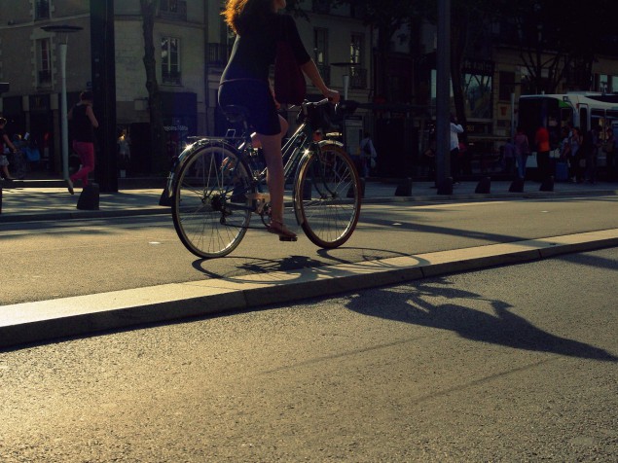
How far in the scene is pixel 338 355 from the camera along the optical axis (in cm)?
453

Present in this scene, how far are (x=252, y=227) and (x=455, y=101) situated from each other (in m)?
37.3

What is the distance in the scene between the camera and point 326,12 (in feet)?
155

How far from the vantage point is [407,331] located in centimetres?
510

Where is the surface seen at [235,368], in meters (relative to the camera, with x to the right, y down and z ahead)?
(-0.30, 0.56, 4.25)

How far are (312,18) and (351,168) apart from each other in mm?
40135

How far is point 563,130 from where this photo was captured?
121 feet

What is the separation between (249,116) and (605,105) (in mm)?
33123

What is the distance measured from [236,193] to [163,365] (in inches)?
113

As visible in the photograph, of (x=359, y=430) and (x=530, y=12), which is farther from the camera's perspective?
(x=530, y=12)

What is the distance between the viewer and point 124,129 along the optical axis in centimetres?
4050

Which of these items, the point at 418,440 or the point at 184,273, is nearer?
the point at 418,440

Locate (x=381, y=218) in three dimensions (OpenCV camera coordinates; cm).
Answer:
(86, -15, 1212)

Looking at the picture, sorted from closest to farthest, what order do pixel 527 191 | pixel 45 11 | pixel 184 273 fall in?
pixel 184 273, pixel 527 191, pixel 45 11

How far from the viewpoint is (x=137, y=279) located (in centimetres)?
619

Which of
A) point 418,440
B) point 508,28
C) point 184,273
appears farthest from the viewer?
point 508,28

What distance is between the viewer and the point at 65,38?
2648 centimetres

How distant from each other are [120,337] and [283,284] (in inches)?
52.7

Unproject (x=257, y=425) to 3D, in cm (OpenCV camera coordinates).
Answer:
(-17, 65, 346)

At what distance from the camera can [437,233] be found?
983 cm

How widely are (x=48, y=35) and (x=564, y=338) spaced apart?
132 ft

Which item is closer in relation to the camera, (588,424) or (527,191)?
(588,424)

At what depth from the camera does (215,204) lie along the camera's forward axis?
6.91 metres
